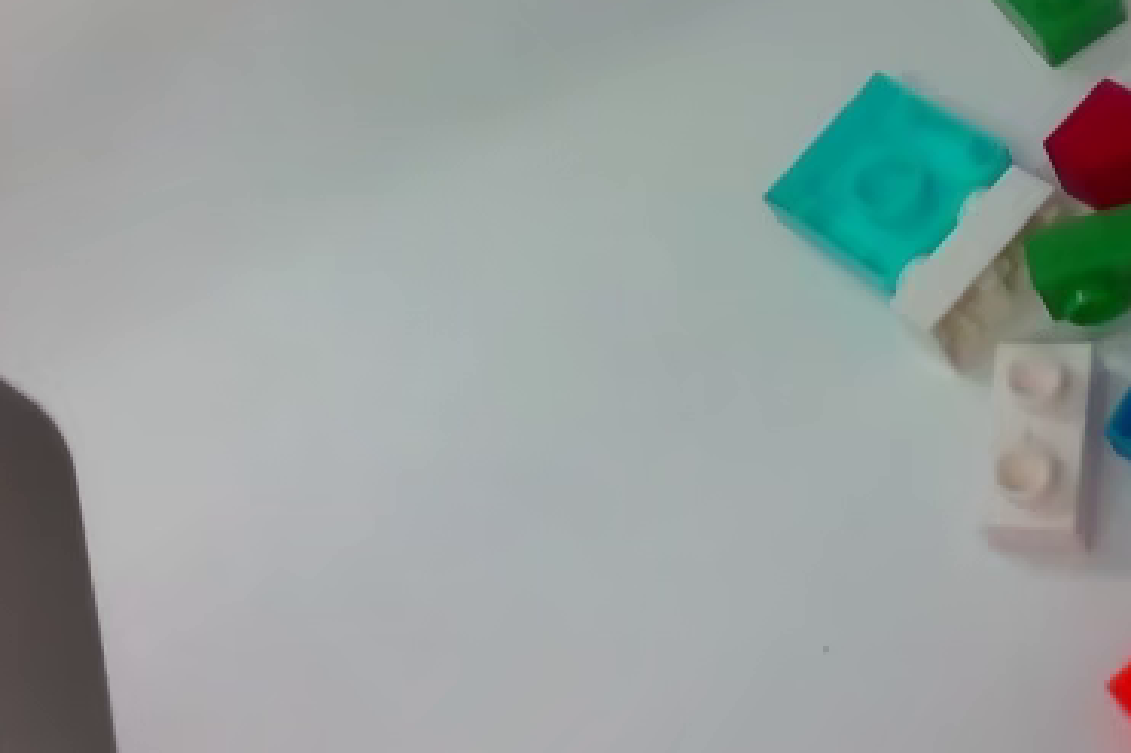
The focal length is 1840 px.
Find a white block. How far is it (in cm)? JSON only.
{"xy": [1041, 394], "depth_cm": 29.1}
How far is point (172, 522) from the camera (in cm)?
37.5
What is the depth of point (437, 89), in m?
0.403
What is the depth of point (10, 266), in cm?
43.9
